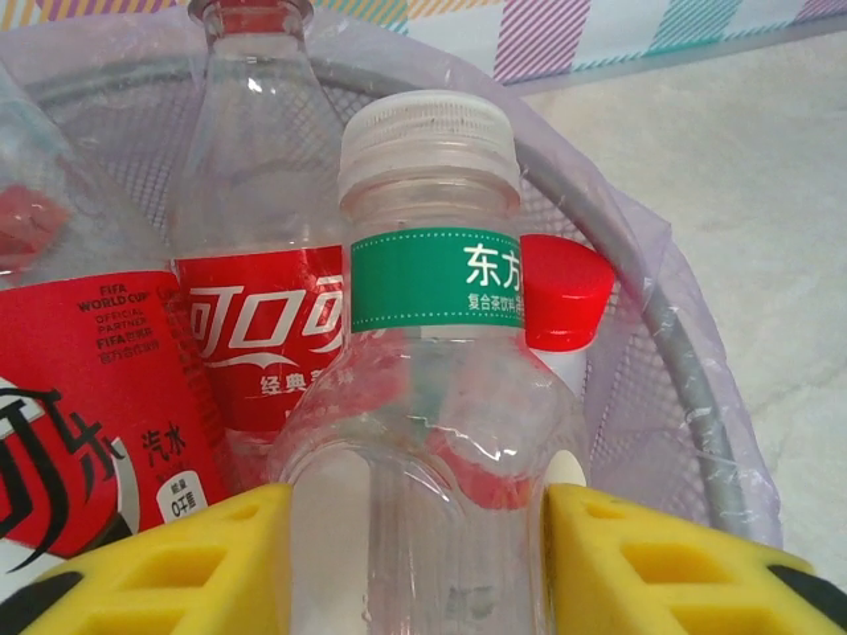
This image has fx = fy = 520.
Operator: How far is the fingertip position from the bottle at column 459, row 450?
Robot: 0.019 m
